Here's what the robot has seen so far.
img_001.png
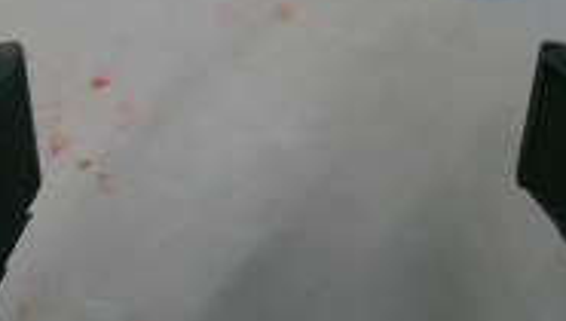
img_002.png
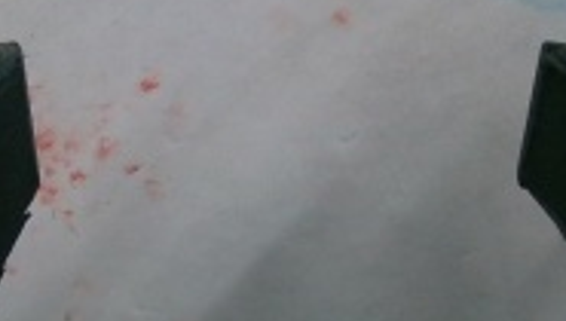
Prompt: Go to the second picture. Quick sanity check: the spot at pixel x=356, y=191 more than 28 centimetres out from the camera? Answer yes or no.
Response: no

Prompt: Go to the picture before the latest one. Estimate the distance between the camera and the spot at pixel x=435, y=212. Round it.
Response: 12 centimetres

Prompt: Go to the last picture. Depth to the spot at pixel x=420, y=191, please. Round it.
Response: 13 centimetres

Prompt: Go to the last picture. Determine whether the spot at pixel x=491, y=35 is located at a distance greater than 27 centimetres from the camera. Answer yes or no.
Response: no

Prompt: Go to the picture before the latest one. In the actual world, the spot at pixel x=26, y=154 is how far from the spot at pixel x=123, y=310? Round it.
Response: 4 centimetres

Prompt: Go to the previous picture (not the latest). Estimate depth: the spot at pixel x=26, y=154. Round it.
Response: 10 centimetres

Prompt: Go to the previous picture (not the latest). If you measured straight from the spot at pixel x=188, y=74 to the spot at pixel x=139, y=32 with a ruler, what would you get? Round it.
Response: 2 centimetres

